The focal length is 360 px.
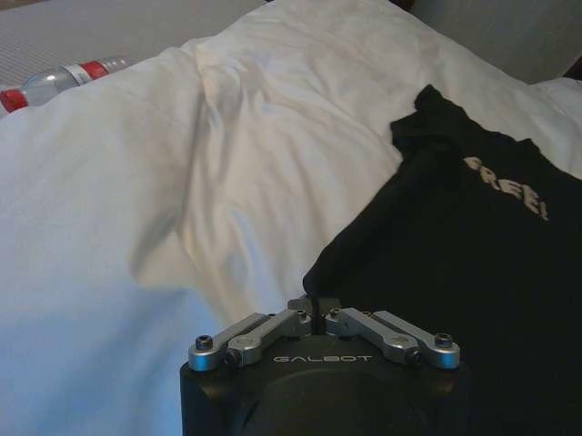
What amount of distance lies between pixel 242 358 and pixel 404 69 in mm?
849

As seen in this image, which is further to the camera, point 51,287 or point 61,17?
point 61,17

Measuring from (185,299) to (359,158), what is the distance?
29.3 centimetres

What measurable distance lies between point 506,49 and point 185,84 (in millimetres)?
3649

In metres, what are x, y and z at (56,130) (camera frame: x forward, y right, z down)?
(0.278, -0.185, -0.073)

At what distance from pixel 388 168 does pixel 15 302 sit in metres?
0.39

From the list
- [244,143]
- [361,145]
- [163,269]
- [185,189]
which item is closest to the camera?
[163,269]

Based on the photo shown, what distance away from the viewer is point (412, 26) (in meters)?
1.27

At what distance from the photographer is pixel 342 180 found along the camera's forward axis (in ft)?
1.33

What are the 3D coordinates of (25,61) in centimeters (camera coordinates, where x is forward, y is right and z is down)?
(62.6, -46.9, -28.5)

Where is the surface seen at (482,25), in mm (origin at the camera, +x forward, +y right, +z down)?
(3057, 1633, -1700)

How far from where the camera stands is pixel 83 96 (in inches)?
12.59

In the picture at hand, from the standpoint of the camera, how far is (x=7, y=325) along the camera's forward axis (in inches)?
7.43

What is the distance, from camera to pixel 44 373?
7.26 inches

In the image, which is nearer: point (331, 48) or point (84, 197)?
point (84, 197)

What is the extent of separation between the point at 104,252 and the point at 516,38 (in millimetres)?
3856

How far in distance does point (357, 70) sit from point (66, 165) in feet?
1.90

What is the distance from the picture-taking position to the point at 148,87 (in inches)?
14.47

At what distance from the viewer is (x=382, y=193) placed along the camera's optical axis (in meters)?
0.39

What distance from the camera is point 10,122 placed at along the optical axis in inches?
10.65

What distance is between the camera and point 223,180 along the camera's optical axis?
0.36 metres

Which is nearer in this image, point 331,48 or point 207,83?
point 207,83

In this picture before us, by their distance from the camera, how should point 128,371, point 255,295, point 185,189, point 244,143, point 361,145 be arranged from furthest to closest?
point 361,145 → point 244,143 → point 185,189 → point 255,295 → point 128,371
